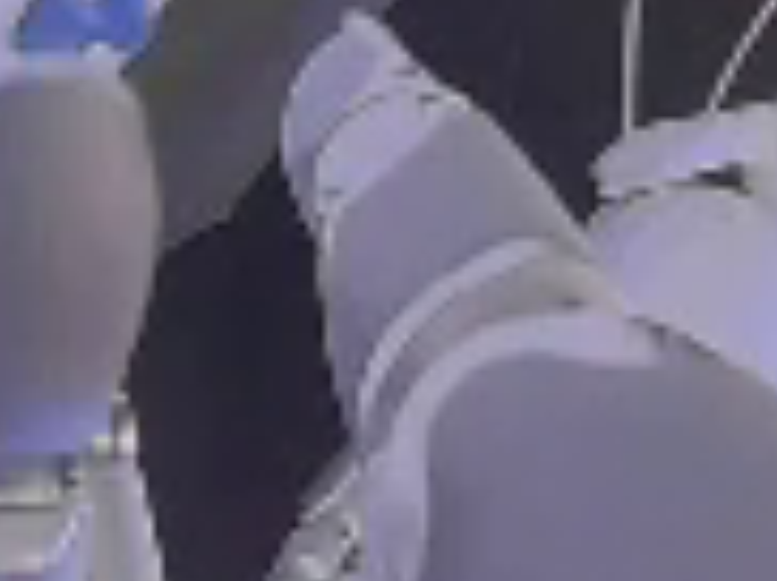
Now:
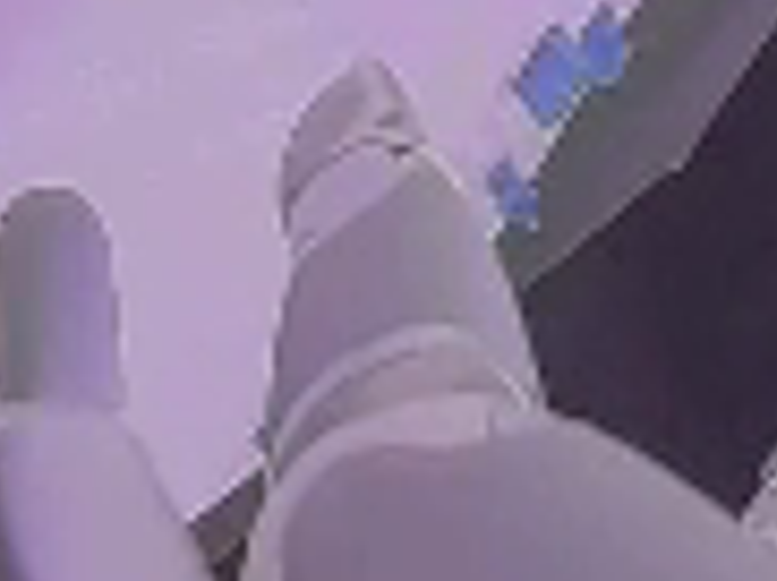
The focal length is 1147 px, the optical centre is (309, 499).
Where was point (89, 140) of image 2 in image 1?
out of view
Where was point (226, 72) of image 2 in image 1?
out of view
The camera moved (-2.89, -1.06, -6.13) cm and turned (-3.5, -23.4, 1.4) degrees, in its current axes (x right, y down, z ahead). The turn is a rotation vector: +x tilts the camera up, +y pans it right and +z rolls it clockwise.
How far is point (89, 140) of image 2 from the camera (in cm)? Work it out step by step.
Match in image 1: out of view, so can't triangulate
Depth: about 21.2 cm
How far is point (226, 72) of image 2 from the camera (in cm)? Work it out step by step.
Match in image 1: out of view, so can't triangulate
Depth: about 23.2 cm
